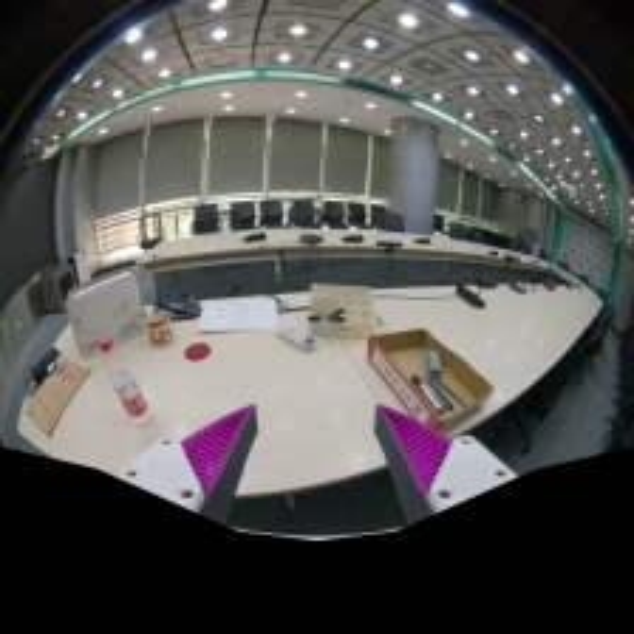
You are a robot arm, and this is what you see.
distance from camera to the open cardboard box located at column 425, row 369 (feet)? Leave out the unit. 2
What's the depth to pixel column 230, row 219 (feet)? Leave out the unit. 14
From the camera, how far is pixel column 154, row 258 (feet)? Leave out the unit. 6
